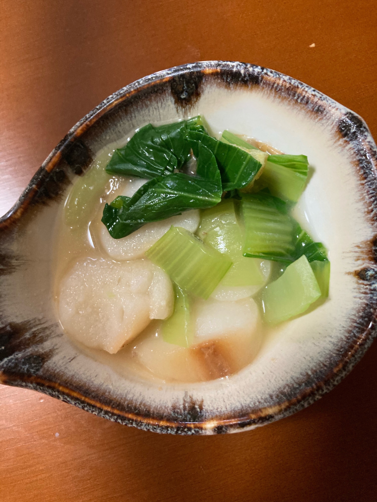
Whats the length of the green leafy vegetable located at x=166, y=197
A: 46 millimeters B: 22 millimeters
A
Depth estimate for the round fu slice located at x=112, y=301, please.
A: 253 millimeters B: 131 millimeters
B
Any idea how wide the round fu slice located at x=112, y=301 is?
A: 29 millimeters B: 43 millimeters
B
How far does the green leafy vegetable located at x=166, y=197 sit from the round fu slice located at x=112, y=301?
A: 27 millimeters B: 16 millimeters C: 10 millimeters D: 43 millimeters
D
